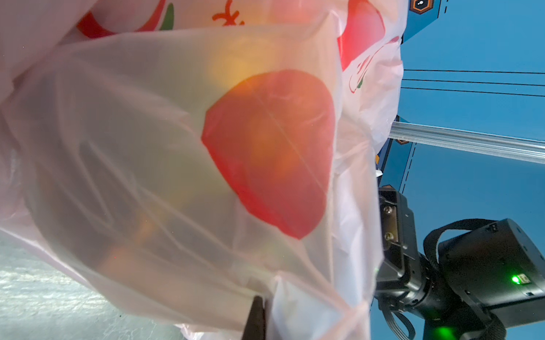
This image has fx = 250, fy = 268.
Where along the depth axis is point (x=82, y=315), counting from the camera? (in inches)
About 7.2 inches.

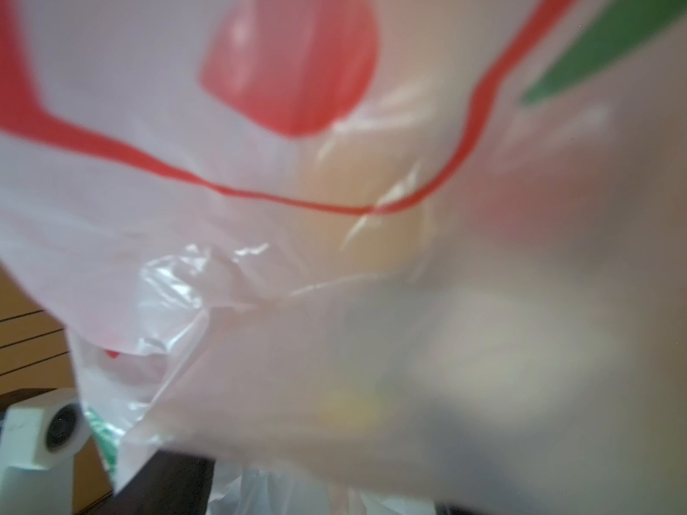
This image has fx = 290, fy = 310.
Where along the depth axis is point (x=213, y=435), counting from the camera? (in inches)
About 3.3 inches.

